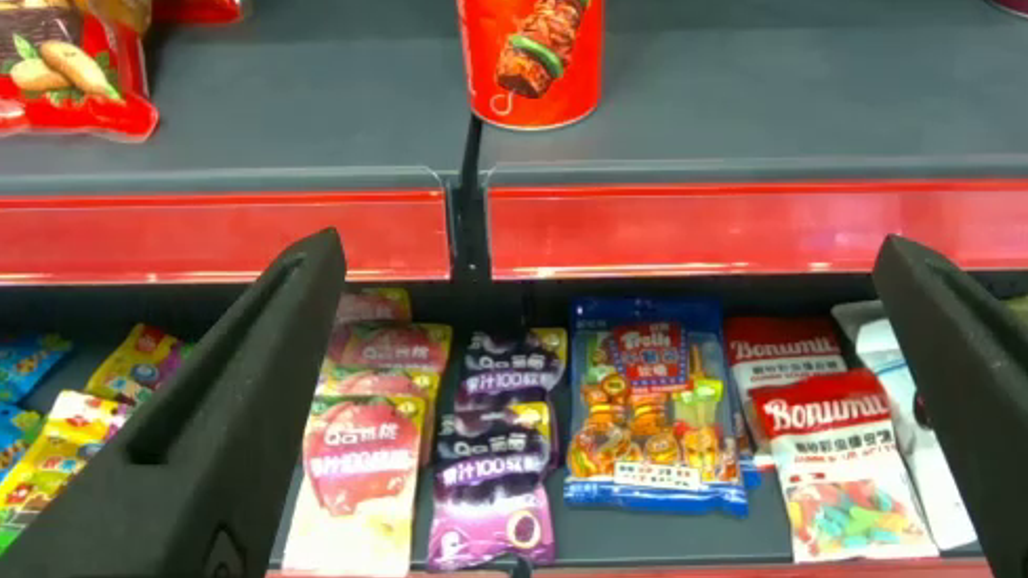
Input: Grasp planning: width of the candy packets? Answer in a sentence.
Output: The breadth of the candy packets is about 156 millimeters.
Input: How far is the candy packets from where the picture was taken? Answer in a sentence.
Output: The camera's distance to the candy packets comes out to 651 millimeters.
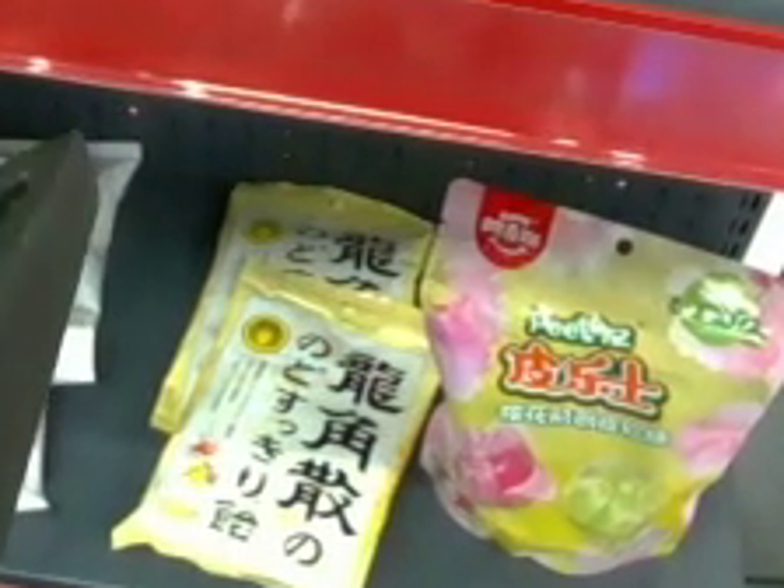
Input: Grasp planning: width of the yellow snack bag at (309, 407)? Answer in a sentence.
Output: The breadth of the yellow snack bag at (309, 407) is about 119 millimeters.
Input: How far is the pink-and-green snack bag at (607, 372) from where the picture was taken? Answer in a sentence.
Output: The camera's distance to the pink-and-green snack bag at (607, 372) comes out to 536 millimeters.
